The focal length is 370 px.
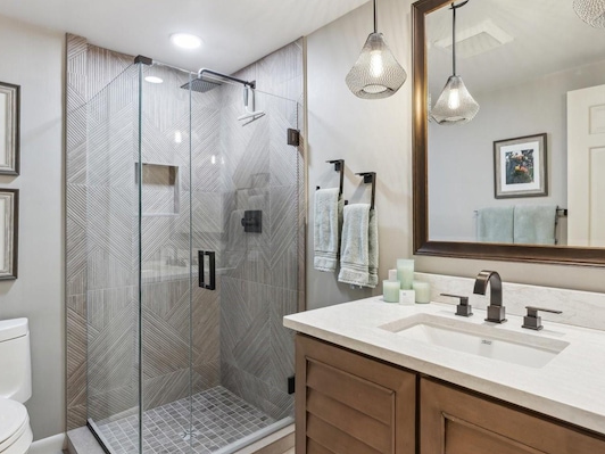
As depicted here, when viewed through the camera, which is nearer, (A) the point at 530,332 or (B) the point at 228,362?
(A) the point at 530,332

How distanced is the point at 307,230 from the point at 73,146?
1471 mm

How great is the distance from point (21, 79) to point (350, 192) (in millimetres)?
1914

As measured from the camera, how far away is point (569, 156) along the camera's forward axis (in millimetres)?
1238

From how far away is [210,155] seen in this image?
2185 mm

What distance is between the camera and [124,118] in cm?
190

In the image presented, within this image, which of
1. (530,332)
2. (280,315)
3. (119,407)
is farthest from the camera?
(280,315)

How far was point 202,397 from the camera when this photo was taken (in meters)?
2.41

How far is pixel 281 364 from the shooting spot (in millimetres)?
2261

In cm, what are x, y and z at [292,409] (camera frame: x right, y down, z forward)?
(-5, 108, 217)

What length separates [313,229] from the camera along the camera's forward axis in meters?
2.19

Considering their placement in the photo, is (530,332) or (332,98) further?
(332,98)

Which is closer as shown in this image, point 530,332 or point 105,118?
point 530,332

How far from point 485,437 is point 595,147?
3.28 ft

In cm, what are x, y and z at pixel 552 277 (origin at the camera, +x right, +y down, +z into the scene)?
(89, 18, 128)

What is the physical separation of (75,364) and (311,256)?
154 cm

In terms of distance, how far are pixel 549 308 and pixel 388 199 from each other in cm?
82

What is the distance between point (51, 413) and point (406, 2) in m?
2.89

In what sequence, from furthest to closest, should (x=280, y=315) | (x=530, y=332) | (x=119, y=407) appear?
(x=280, y=315)
(x=119, y=407)
(x=530, y=332)

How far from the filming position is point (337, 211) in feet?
6.40

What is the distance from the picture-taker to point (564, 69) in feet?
4.13

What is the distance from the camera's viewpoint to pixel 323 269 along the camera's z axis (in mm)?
2015

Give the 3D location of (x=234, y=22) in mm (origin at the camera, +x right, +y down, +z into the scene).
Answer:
(-372, -1139, 2106)
